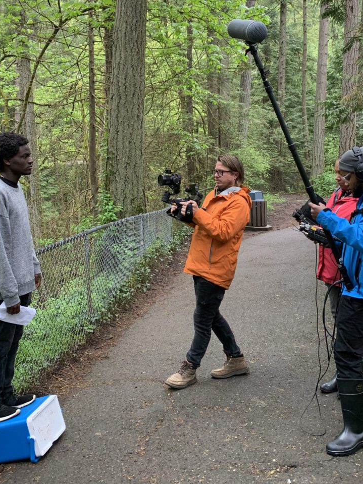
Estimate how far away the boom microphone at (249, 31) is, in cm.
287.3
